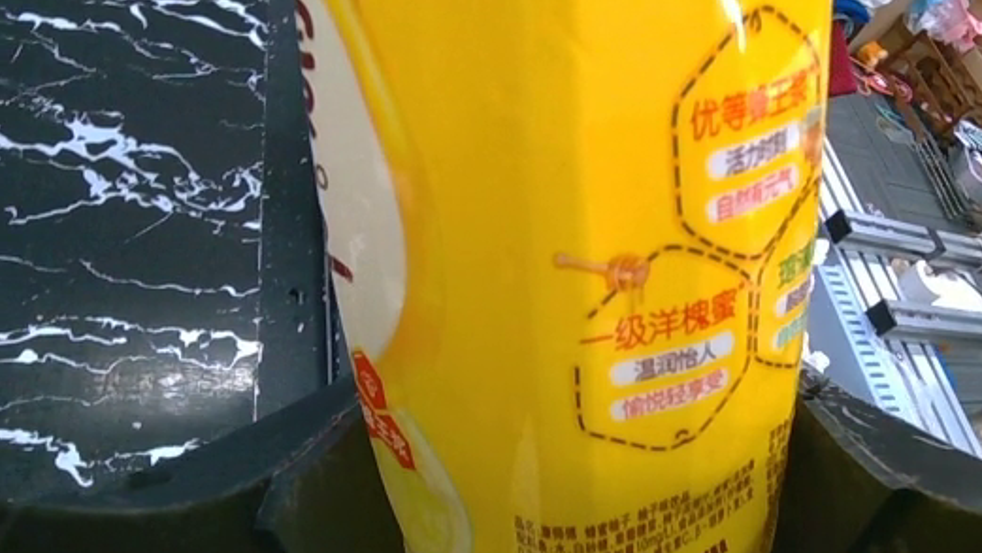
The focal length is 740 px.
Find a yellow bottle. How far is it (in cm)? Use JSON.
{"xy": [558, 231], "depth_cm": 6.4}
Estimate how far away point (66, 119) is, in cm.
42.8
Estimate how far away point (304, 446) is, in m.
0.08
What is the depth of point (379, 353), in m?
0.08
